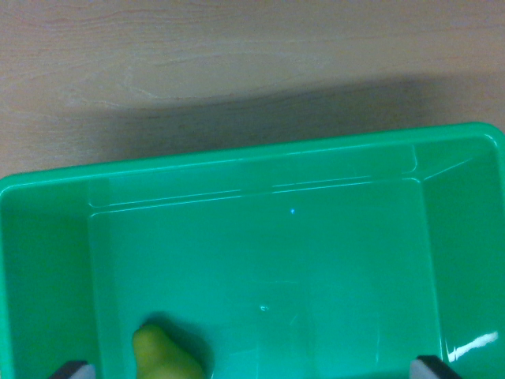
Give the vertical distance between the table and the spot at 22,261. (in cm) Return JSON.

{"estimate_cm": 10.5}

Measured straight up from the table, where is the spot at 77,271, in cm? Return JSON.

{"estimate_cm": 2.7}

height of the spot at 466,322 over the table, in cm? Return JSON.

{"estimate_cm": 4.6}

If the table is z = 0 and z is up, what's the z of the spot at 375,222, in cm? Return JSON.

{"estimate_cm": 0.0}

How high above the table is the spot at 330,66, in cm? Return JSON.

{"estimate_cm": 0.0}

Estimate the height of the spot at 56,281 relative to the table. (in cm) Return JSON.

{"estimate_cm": 6.3}

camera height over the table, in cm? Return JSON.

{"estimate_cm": 49.8}

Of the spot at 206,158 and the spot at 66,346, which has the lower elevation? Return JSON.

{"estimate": "spot at 66,346"}

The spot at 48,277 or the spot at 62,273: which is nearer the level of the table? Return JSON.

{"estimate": "spot at 62,273"}

